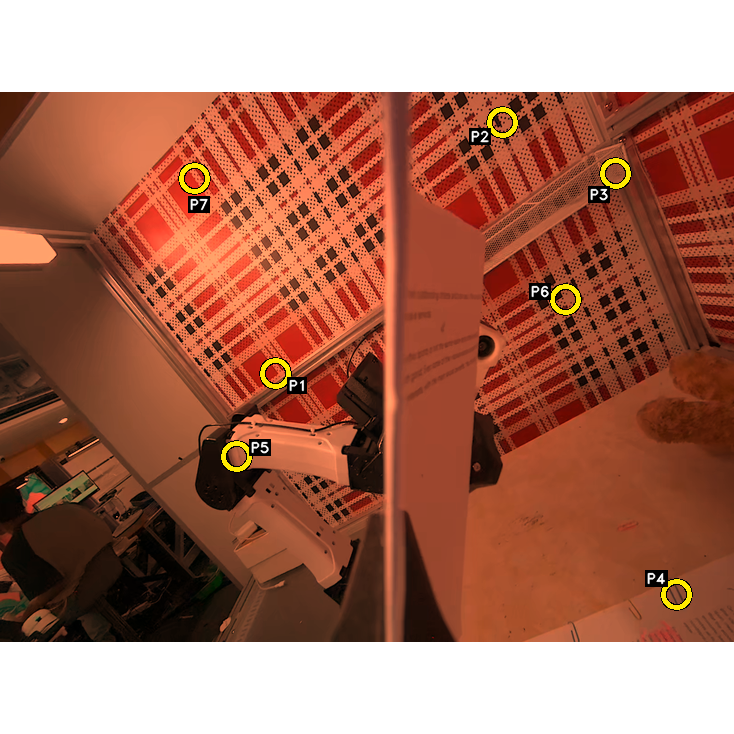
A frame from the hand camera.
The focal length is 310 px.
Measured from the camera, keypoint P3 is 49.4 centimeters away.
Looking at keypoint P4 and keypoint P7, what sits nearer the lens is keypoint P4.
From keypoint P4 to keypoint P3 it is 58.1 centimeters.
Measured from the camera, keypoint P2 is 58.0 centimeters away.
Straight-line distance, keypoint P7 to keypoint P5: 57.5 centimeters.
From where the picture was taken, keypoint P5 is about 44.9 centimeters away.
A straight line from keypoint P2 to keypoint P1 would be 70.7 centimeters long.
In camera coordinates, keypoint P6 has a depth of 65.5 centimeters.
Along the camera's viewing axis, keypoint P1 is 79.6 centimeters out.
